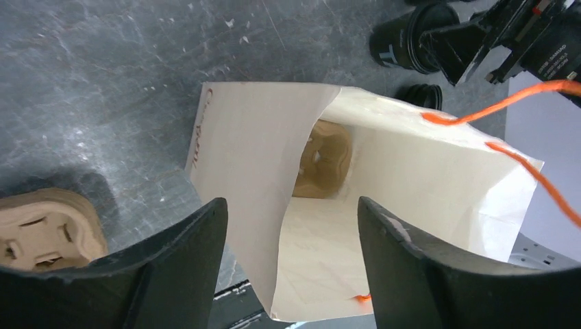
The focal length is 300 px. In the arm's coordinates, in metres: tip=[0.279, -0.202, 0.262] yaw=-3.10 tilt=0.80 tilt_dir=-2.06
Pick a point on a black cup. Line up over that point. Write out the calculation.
Black cup: pixel (396, 49)
Spot straight below the gripper: (200, 142)
Offset right in the picture ≈ 0.251 m
Offset up in the picture ≈ 0.117 m
Picture right, in the arm's axes = (cos(yaw), sin(yaw)) = (cos(-3.10), sin(-3.10)) = (-0.999, -0.042)
Picture up, in the arm's axes = (-sin(yaw), cos(yaw)) = (0.042, -0.999)
Move = offset right × picture right + offset up × picture up = 0.251 × (-0.999, -0.042) + 0.117 × (0.042, -0.999) = (-0.246, -0.127) m
New position = tip + move = (0.279, -0.202) + (-0.246, -0.127) = (0.033, -0.329) m
Distance to move = √((-0.246)² + (-0.127)²) = 0.277 m
Lined up before moving (within 0.02 m)? 0.277 ≥ 0.02, so no
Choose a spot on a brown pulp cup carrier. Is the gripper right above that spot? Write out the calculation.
Brown pulp cup carrier: pixel (51, 233)
Spot straight below the gripper: (200, 142)
Offset right in the picture ≈ -0.153 m
Offset up in the picture ≈ -0.075 m
Picture right, in the arm's axes = (cos(yaw), sin(yaw)) = (cos(-3.10), sin(-3.10)) = (-0.999, -0.042)
Picture up, in the arm's axes = (-sin(yaw), cos(yaw)) = (0.042, -0.999)
Move = offset right × picture right + offset up × picture up = -0.153 × (-0.999, -0.042) + (-0.075) × (0.042, -0.999) = (0.150, 0.081) m
New position = tip + move = (0.279, -0.202) + (0.150, 0.081) = (0.429, -0.121) m
Distance to move = √(0.150² + 0.081²) = 0.170 m
Lined up (within 0.02 m)? 0.170 ≥ 0.02, so no
